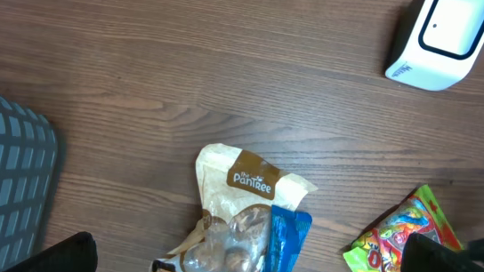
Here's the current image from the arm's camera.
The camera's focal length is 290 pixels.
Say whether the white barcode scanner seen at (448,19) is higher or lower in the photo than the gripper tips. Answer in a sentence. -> The white barcode scanner seen at (448,19) is higher in the photo.
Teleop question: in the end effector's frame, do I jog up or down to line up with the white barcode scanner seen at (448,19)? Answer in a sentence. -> In gripper coordinates, pointing straight at the white barcode scanner seen at (448,19) requires the gripper to move up.
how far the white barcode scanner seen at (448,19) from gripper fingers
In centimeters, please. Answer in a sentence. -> The gap between the jaw tips and the white barcode scanner seen at (448,19) is about 40.9 cm.
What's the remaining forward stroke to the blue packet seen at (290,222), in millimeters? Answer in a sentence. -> Measured along the approach axis, the fingertips are short of the blue packet seen at (290,222) by 226 mm.
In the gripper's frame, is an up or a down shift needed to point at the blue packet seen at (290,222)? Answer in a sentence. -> For pointing at the blue packet seen at (290,222), the required vertical shift in the gripper's frame is down.
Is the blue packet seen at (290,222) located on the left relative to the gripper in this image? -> nope
